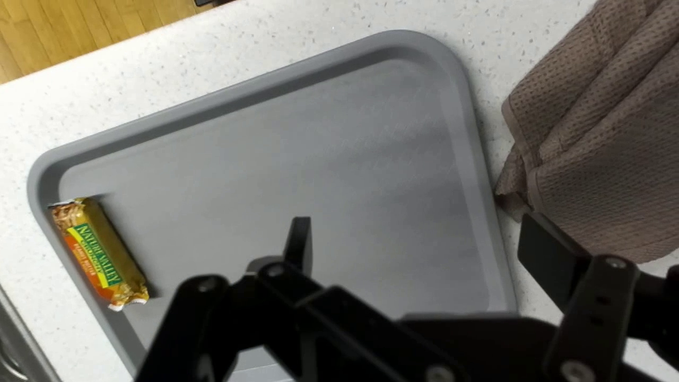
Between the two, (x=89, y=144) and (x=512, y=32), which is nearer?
(x=512, y=32)

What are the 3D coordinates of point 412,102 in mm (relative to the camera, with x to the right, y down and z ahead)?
(56, -68, 312)

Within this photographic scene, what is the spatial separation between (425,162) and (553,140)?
9.6cm

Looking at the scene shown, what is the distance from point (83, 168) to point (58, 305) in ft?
0.586

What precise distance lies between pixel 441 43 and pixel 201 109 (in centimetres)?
19.5

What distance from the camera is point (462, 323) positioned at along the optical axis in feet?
0.299

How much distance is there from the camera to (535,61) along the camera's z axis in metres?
0.295

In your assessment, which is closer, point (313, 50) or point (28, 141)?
point (313, 50)

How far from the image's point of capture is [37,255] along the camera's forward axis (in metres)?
0.412

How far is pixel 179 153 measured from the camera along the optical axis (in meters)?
0.351

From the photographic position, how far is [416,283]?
0.366 metres

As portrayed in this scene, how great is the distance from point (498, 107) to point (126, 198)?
346 mm

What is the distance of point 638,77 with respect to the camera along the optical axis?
0.839 feet

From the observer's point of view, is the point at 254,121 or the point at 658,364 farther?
the point at 658,364

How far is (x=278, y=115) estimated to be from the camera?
0.329 meters

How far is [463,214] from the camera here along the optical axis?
0.337m

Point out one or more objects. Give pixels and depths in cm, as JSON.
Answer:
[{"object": "glossy snack bar", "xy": [101, 252], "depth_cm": 36.5}, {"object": "brown towel", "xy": [604, 158], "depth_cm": 27.6}]

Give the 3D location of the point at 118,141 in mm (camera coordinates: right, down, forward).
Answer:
(-197, -40, 340)
